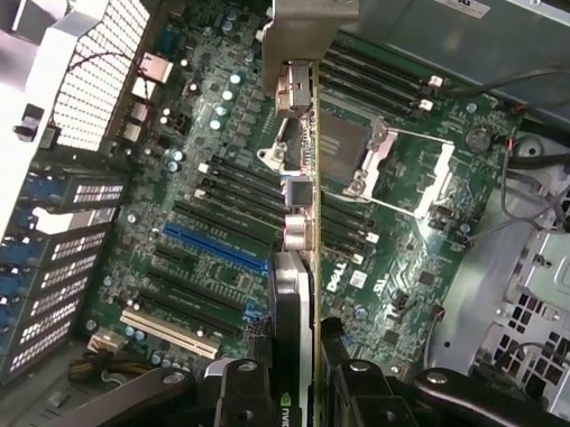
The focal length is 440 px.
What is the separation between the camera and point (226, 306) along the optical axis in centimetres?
37.7

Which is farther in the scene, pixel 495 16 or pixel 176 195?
pixel 176 195

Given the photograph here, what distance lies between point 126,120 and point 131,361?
0.20m

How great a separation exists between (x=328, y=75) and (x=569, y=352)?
273mm

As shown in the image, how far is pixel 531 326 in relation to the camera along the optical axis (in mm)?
362

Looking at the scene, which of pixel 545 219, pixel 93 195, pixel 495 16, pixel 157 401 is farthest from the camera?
pixel 545 219

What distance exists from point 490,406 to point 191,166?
31.2cm

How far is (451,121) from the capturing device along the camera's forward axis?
371mm

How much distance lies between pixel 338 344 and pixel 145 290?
276 mm

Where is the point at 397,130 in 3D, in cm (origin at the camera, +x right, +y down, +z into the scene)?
(9.0, -6.7, 35.6)

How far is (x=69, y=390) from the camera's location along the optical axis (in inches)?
12.19

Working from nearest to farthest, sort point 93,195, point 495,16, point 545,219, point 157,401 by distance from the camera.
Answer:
point 157,401 → point 495,16 → point 93,195 → point 545,219

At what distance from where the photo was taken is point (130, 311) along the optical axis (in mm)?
369

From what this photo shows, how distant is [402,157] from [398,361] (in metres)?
0.17

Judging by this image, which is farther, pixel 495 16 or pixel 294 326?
pixel 495 16

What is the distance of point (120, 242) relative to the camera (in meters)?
0.37

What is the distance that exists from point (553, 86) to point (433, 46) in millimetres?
88

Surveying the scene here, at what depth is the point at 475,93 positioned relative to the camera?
0.36 m

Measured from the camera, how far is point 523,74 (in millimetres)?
297

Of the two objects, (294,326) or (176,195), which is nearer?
(294,326)

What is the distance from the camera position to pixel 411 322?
14.99 inches

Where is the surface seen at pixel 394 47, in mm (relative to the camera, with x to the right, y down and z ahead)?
(89, -136, 359)

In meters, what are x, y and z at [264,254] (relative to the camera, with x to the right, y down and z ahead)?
(-0.018, 0.035, 0.374)
